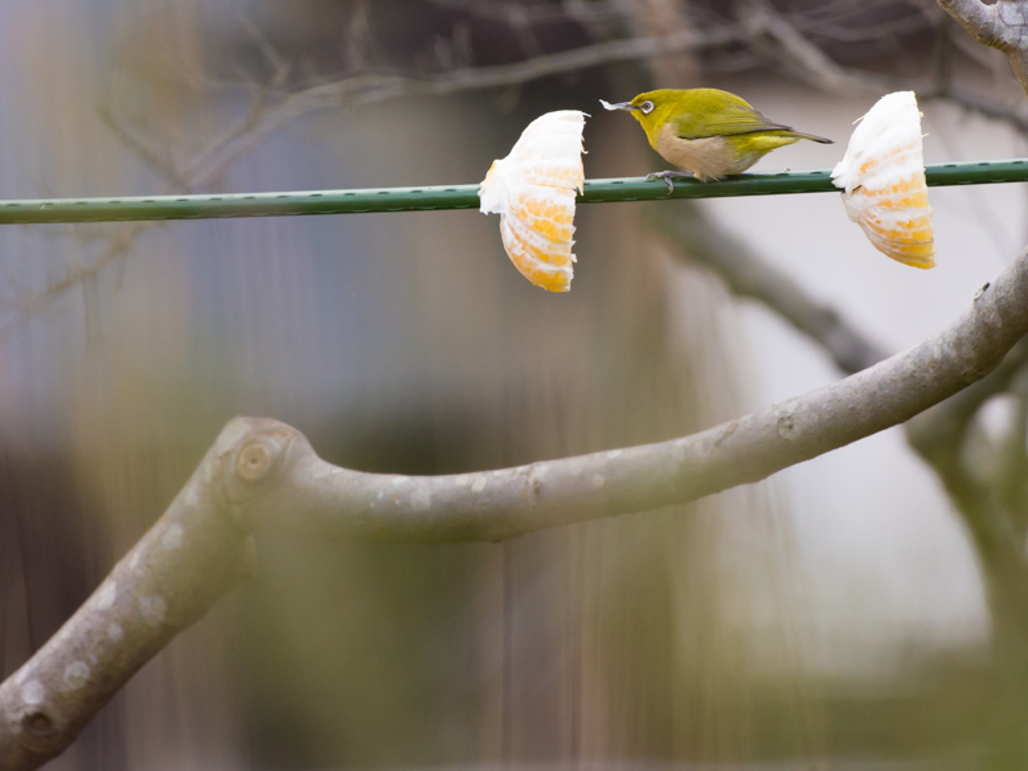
the peeled orange slice near (539, 199) z-depth	519 mm
the green bird z-depth	616 mm
point (356, 503) z-depth	780 mm
point (140, 574) z-depth	838 mm
point (930, 372) z-depth	598 mm
